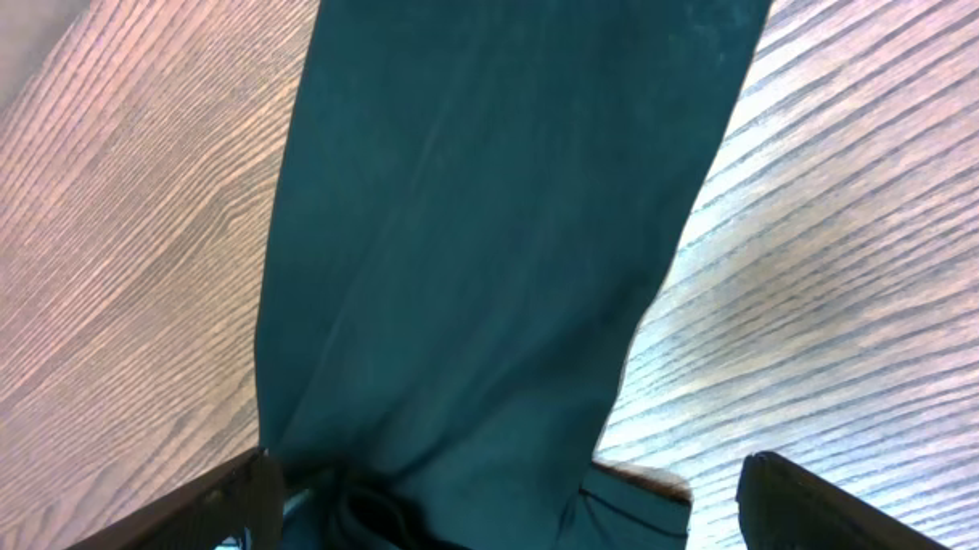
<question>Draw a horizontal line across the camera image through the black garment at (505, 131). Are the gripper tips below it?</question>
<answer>Yes.</answer>
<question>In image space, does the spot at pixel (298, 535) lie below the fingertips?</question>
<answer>Yes.</answer>
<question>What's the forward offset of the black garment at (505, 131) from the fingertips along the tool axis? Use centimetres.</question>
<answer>19cm.</answer>
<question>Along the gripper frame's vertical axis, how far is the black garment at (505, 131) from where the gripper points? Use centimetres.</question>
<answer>4cm up.</answer>
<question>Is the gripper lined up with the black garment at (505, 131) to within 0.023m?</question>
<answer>No.</answer>
